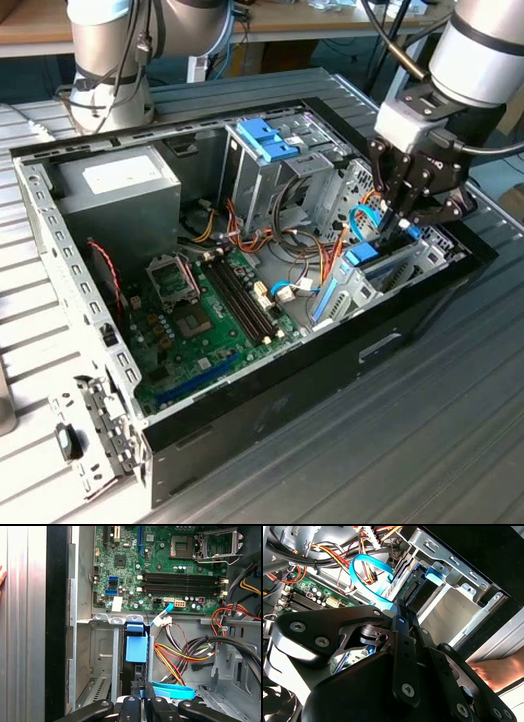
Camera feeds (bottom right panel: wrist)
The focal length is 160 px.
The vector from the disk @ column 412, row 587 to the point at column 314, row 674 has a length of 12.1 cm.
Along the optical axis, the point at column 490, row 669 is offset behind the point at column 291, row 552 by 18.1 cm.
The difference in camera distance, the disk @ column 412, row 587 minus the point at column 314, row 674, is 9.3 cm.
